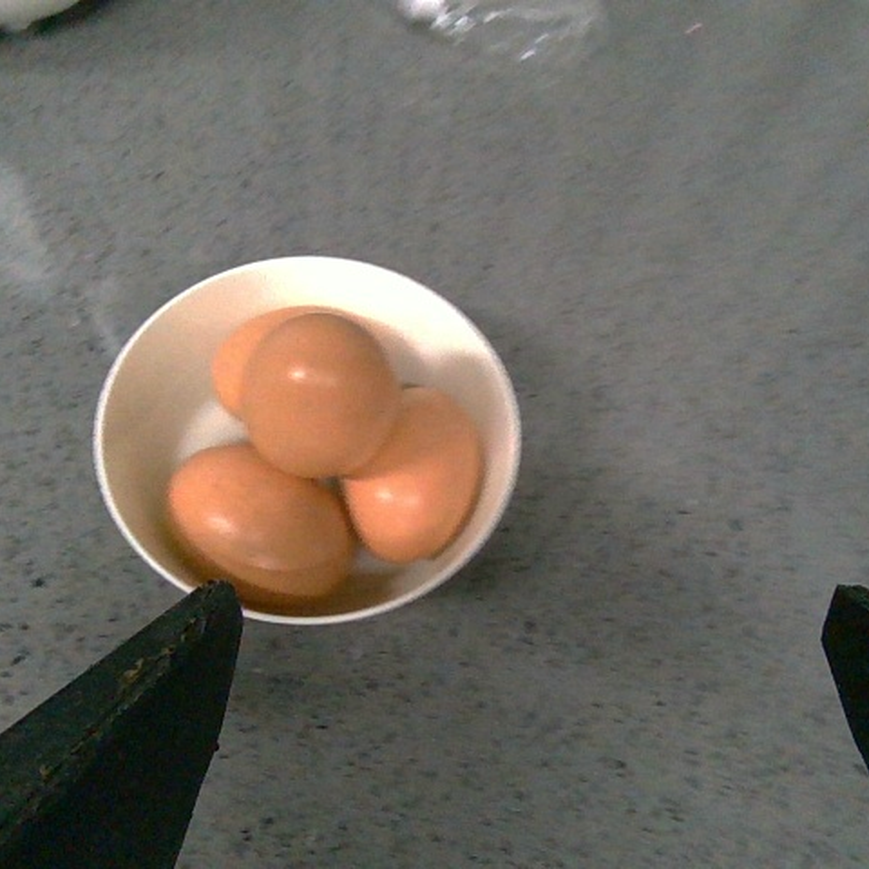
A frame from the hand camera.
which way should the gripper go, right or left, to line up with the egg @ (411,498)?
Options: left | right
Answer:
left
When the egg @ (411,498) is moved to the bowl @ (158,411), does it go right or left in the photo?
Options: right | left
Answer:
left
